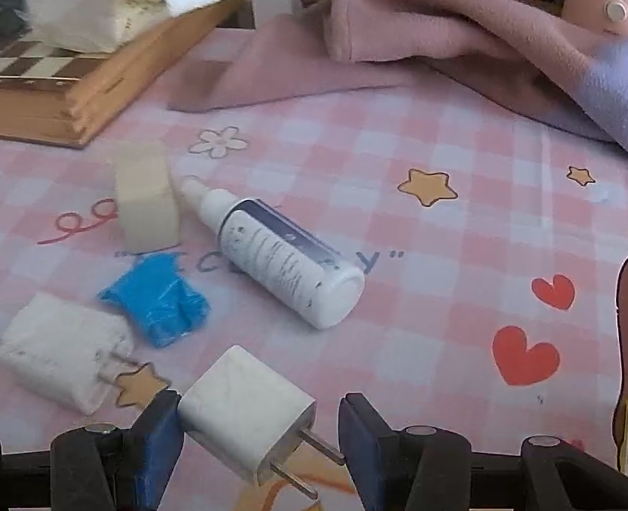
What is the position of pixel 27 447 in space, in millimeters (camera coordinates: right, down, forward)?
(-127, 87, 220)

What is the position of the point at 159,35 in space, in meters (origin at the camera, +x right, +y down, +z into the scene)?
(-0.123, -0.182, 0.427)

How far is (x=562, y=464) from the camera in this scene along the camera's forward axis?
8.5 centimetres

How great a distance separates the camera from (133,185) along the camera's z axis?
0.283 meters

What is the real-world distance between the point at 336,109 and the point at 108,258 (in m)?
0.197

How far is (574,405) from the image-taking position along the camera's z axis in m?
0.234

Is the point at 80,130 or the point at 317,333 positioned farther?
the point at 80,130

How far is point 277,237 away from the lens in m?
0.264

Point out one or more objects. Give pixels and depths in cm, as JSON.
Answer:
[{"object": "white spray bottle", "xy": [285, 260], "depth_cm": 25.8}, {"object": "white charger plug", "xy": [243, 415], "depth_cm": 13.0}, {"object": "beige block", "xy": [145, 207], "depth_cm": 28.3}]

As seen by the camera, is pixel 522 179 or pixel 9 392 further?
pixel 522 179

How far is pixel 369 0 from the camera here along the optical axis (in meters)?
0.394

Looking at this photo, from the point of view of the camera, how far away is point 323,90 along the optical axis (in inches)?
16.15

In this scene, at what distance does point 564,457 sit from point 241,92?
358mm

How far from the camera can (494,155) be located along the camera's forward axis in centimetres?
36.4

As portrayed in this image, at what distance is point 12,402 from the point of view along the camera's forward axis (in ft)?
0.773

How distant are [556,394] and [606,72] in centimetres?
22.3

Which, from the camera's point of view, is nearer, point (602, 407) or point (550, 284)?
point (602, 407)

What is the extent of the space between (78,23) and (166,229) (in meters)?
0.191
